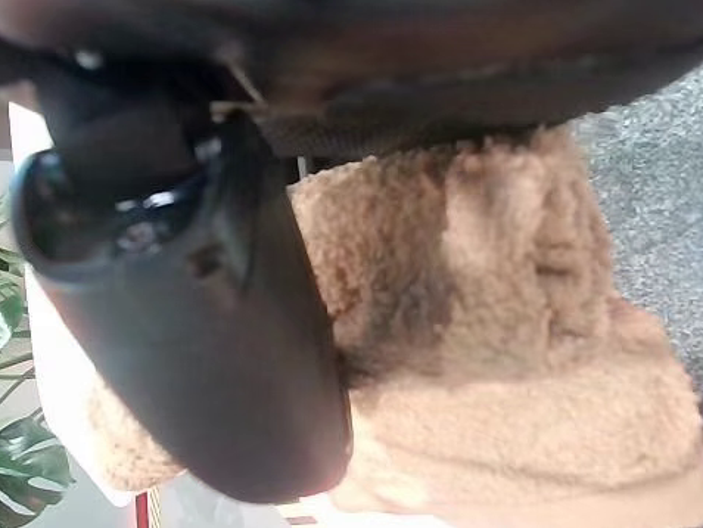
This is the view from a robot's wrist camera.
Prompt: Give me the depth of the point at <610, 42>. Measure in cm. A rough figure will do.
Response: 5 cm

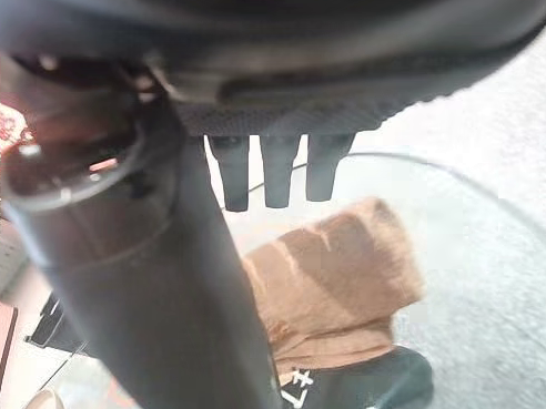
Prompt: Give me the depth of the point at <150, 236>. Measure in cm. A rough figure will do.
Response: 6 cm

